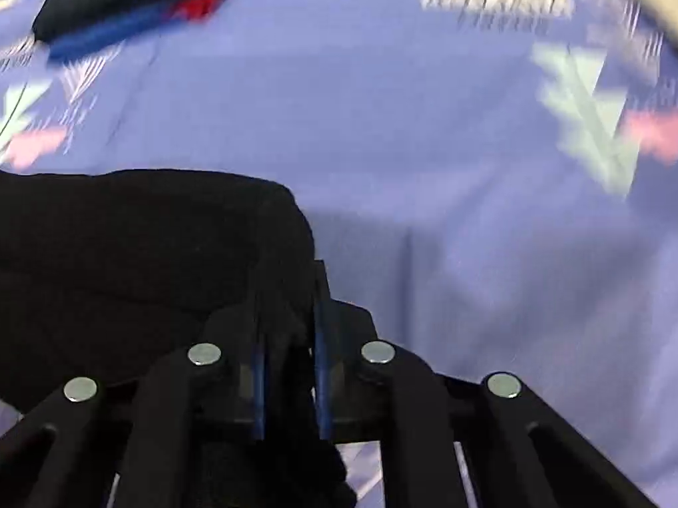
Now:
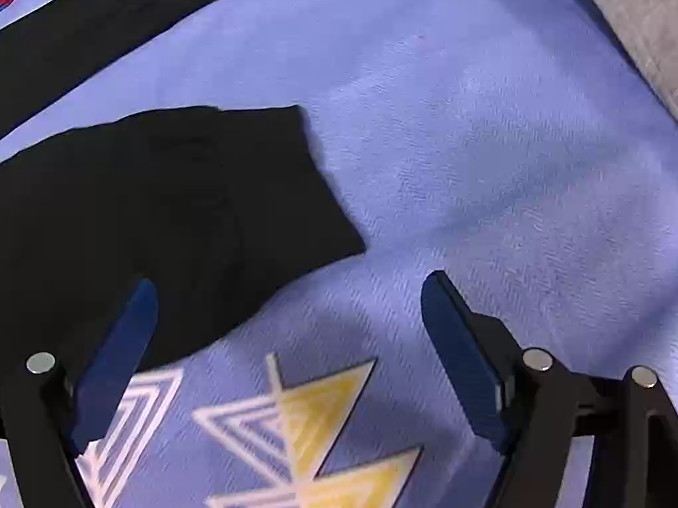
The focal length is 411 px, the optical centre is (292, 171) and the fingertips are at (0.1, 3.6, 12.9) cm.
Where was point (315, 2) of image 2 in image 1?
[563, 204]
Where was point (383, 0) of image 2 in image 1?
[624, 228]
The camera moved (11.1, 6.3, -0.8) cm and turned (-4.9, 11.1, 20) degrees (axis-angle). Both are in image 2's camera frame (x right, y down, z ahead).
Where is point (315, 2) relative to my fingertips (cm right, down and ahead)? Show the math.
Same point in image 1: (563, 204)
Lens distortion: too large to triangulate
Depth: about 26.1 cm
Right of the camera: about 1.5 cm
Down from the camera: about -11.4 cm
From the fingertips = (right, down, depth) - fingertips = (1.5, -11.4, 26.1) - (0.1, 3.6, 12.9) = (1.4, -15.0, 13.2) cm
If I closed now, would that point be between the fingertips? no
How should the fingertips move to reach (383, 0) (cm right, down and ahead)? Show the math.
Same point in image 1: (624, 228)
Lens distortion: too large to triangulate
Depth: about 24.8 cm
Right of the camera: about 6.0 cm
Down from the camera: about -11.1 cm
From the fingertips = (right, down, depth) - fingertips = (6.0, -11.1, 24.8) - (0.1, 3.6, 12.9) = (5.9, -14.7, 11.9) cm
If I closed now, would that point be between the fingertips? no
